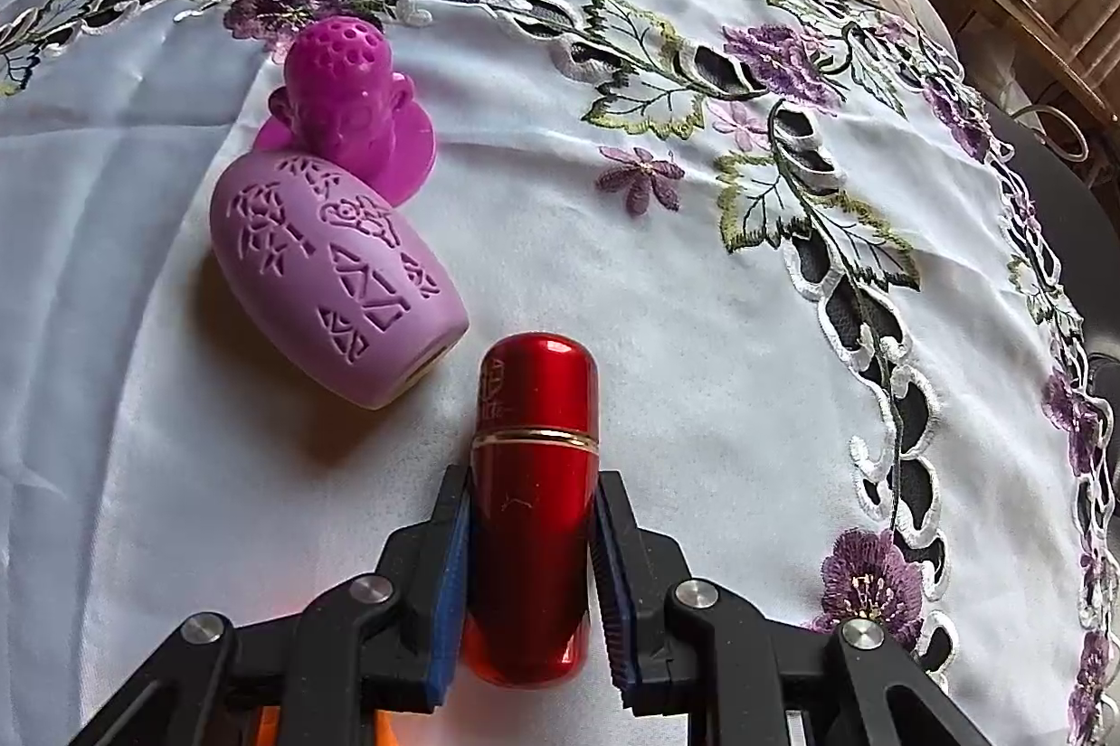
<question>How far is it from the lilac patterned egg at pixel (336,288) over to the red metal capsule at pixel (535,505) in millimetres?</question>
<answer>58 mm</answer>
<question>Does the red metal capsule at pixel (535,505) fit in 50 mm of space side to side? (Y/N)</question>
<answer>Y</answer>
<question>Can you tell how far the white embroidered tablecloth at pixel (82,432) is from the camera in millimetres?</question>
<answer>103 mm</answer>
